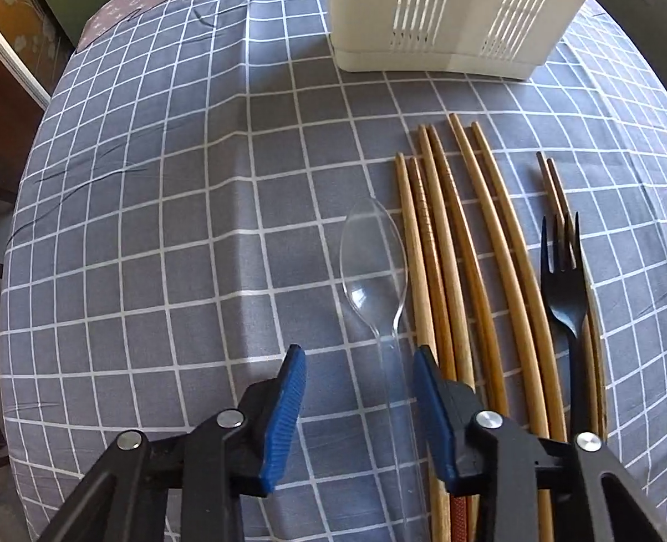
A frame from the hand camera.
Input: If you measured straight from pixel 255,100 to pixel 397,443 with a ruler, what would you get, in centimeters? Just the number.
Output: 18.5
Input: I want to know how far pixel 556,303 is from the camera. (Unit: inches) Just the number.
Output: 5.4
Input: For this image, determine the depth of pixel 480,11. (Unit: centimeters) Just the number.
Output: 12.3
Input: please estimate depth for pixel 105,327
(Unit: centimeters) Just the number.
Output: 13.9
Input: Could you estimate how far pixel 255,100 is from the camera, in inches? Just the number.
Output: 6.7
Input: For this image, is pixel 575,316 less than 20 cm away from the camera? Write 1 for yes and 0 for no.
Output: 1
